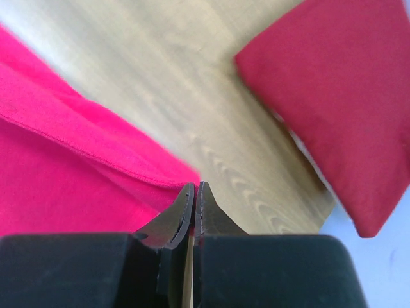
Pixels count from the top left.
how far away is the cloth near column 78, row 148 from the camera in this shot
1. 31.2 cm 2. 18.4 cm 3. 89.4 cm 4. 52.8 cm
2
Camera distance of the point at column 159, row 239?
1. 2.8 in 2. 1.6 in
1
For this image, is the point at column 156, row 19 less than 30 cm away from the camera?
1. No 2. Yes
2
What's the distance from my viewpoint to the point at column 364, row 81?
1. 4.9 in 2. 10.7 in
2
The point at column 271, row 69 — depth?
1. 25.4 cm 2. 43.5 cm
1
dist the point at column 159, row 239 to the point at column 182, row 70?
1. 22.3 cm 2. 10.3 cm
1
